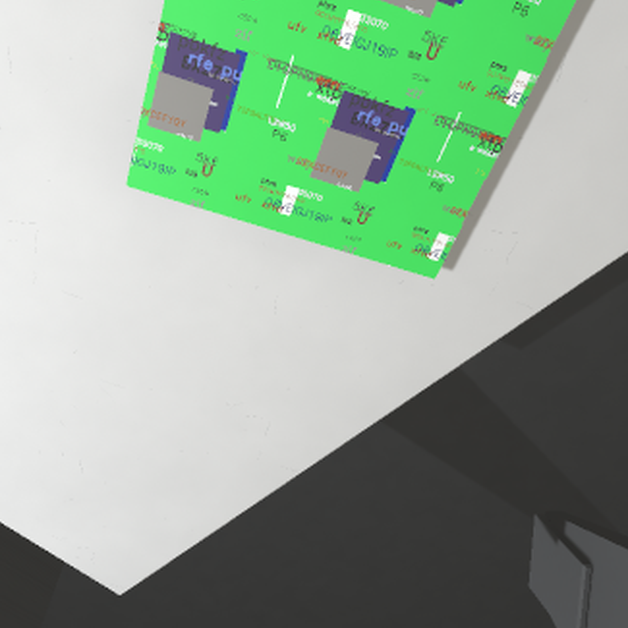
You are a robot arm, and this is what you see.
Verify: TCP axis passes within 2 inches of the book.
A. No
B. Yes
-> A.
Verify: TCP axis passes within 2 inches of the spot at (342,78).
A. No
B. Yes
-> A.
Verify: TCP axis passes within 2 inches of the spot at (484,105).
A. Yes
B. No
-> B.
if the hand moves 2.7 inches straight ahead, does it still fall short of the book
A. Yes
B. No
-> A.
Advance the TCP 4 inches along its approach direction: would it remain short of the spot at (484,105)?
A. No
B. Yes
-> B.
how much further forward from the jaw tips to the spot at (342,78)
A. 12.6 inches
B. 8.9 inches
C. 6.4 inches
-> C.
